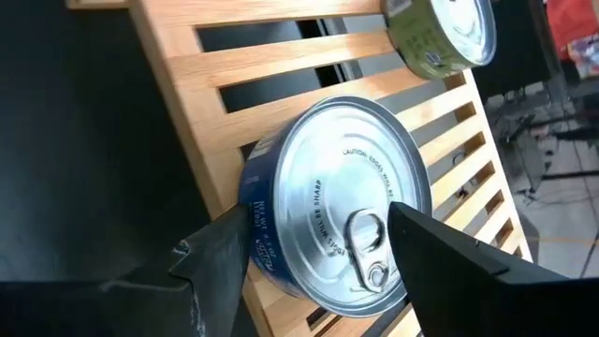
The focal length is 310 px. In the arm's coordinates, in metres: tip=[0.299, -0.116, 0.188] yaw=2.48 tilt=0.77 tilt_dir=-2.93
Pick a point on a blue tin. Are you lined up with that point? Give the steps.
Blue tin: at (333, 202)
Spot straight below the gripper: (317, 220)
Gap right in the image ~ 0.007 m
Gap up in the image ~ 0.007 m
Image right, in the arm's axes = (cos(yaw), sin(yaw)) = (cos(2.48), sin(2.48)) = (-0.789, 0.614)
Image up, in the arm's axes = (-sin(yaw), cos(yaw)) = (-0.614, -0.789)
Move = gap right * image right + gap up * image up = 0.007 * (-0.789, 0.614) + 0.007 * (-0.614, -0.789) = (-0.010, -0.001) m
New position = tip + move = (0.299, -0.116) + (-0.010, -0.001) = (0.289, -0.117) m
Length of the move = sqrt((-0.010)**2 + (-0.001)**2) = 0.010 m
Lined up (within 0.02 m)? 0.010 < 0.02, so yes
